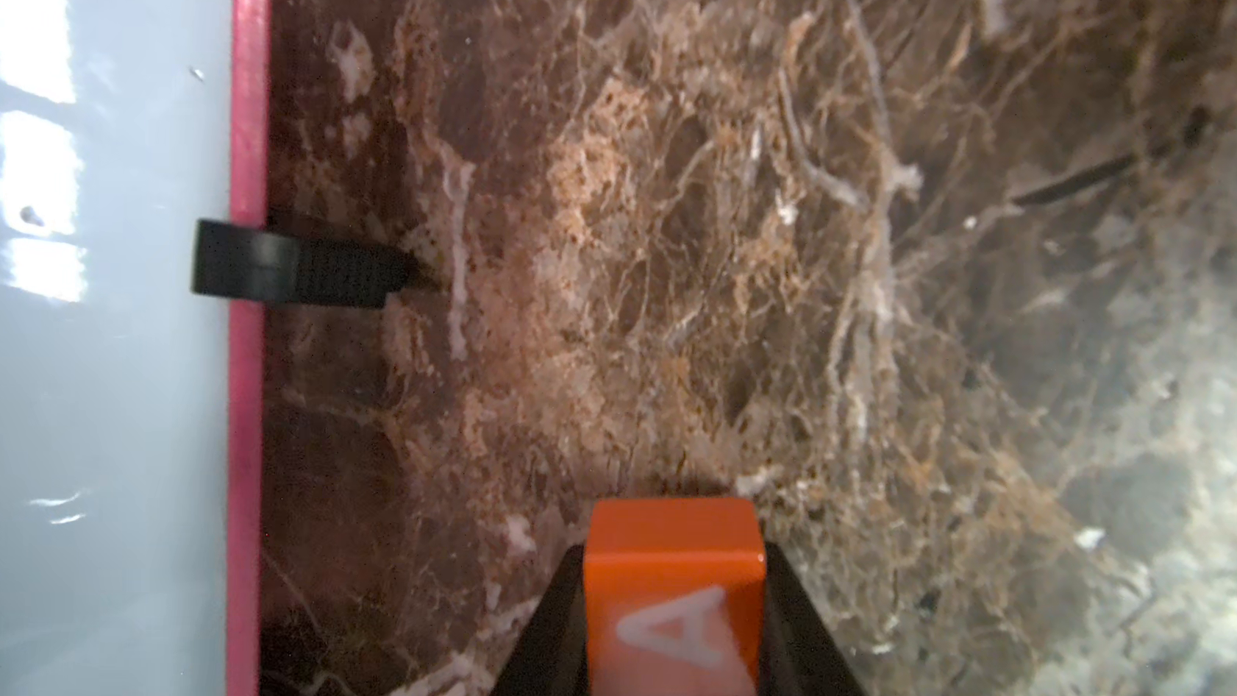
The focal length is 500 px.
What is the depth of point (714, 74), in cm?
9.2
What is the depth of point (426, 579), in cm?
12.7
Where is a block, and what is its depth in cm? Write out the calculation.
Pixel: (674, 553)
Endpoints: (585, 601), (763, 599)
Size in the image = sqrt((763 - 585)^2 + (601 - 599)^2) = 178 px
Actual size ≈ 3.0 cm
Distance from the camera = focal length * actual size / size in the image = 500 * 3.0 / 178 = 8.4 cm
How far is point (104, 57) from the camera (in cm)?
8.7
